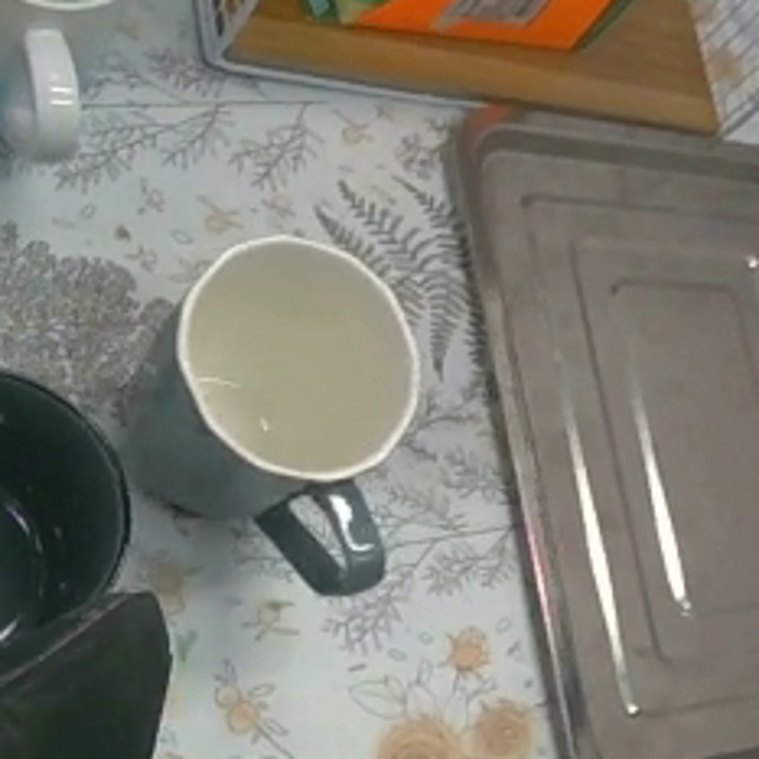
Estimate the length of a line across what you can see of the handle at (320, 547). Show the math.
True size ≈ 3.1 cm
Opposite edges: (293, 563), (370, 519)
Size in pixels = √((370 − 293)² + (563 − 519)²) = 89 px
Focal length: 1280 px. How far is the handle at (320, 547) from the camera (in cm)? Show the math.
Distance = focal length × true size / size in pixels = 1280 × 3.1 / 89 = 44.6 cm
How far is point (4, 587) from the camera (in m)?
0.445
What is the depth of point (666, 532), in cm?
62.6
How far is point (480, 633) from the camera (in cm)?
55.4
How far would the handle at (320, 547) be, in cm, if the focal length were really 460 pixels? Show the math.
Distance = focal length × true size / size in pixels = 460 × 3.1 / 89 = 16.0 cm
